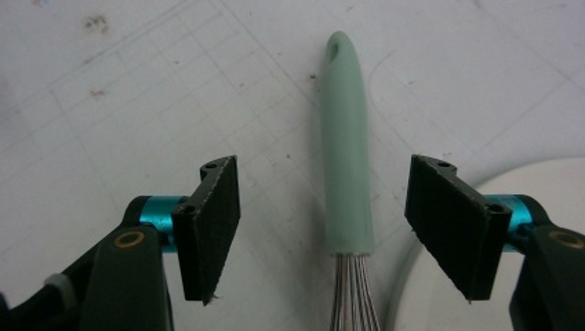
1. Distance of point (552, 33) from the lens? No need to be exact. Use a full sentence.
Point (552, 33) has a depth from the camera of 179 mm.
2. Find the real distance, not the image one, between the handle near (348, 151) and point (552, 33). No need to be exact. Use a full sentence.
The real-world distance between the handle near (348, 151) and point (552, 33) is approximately 151 mm.
3. distance from point (461, 164) to point (366, 236)? No need to be exact. Use a full sentence.
From point (461, 164) to point (366, 236) it is 71 mm.
4. Next: point (461, 164) or point (366, 236), which is closer to the camera? Use a full sentence.
Of point (366, 236) and point (461, 164), the one nearer the lens is point (366, 236).
5. Compute the depth of the handle near (348, 151) in camera coordinates. No need to be exact. Use a full sentence.
The distance from the camera to the handle near (348, 151) comes out to 148 mm.
